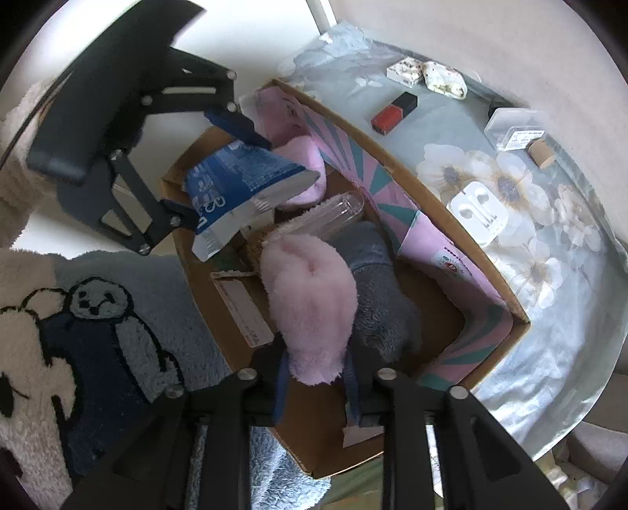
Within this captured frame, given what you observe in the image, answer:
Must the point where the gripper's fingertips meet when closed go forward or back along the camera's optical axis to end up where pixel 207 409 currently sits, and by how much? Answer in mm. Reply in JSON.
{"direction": "back", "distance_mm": 64}

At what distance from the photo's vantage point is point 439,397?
0.235 feet

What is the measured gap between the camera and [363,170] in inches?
7.92

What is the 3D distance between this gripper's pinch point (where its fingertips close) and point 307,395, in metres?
0.087

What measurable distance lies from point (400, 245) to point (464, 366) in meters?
0.121

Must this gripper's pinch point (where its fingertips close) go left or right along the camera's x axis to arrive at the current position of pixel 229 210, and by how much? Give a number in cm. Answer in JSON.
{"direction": "left", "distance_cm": 5.6}

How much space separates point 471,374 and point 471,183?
0.715 feet

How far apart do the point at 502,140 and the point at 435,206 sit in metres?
0.251

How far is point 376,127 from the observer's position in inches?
11.09

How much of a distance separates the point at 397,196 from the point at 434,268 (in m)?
0.073

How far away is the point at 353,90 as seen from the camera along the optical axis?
322 millimetres

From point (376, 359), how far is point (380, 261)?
0.126 metres

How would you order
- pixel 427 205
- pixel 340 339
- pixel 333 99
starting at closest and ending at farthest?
pixel 340 339, pixel 427 205, pixel 333 99

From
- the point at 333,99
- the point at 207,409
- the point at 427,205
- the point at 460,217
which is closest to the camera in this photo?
the point at 207,409

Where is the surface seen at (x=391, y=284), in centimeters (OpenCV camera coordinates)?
(6.6, 1.6, 19.7)

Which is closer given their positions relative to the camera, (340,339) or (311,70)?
(340,339)

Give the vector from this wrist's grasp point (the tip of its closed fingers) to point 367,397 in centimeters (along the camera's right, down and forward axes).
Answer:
(1.7, 1.0, -5.6)

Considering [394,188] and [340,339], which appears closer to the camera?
[340,339]

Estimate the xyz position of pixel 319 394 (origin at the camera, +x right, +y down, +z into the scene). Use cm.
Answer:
(0.5, 11.3, 18.9)

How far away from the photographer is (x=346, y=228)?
233mm

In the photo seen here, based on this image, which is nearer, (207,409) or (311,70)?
(207,409)

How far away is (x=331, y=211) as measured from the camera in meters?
0.234

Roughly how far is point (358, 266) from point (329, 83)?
34.9cm

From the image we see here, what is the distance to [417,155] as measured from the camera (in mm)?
274

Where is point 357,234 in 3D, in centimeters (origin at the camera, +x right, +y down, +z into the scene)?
(4.1, -2.9, 22.5)

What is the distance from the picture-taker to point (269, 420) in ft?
0.226

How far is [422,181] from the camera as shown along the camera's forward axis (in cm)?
26.4
